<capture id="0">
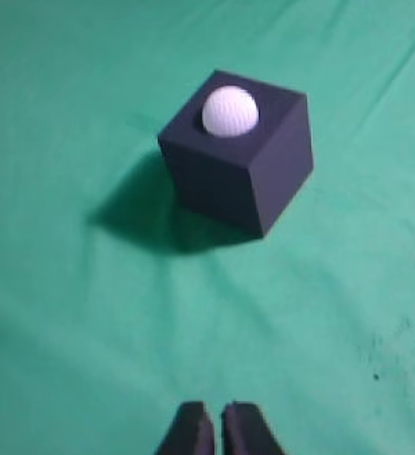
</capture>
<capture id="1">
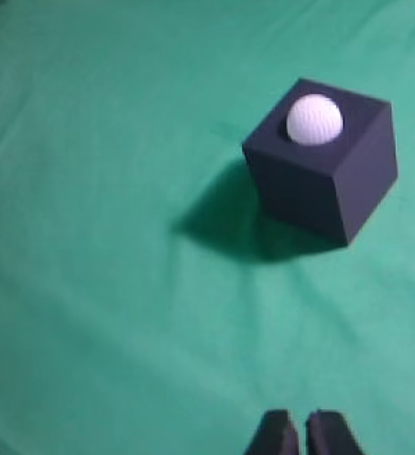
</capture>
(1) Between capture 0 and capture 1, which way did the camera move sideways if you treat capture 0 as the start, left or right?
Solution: Left.
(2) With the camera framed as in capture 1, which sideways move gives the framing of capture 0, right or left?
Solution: Right.
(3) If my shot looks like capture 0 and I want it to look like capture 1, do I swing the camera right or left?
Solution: Left.
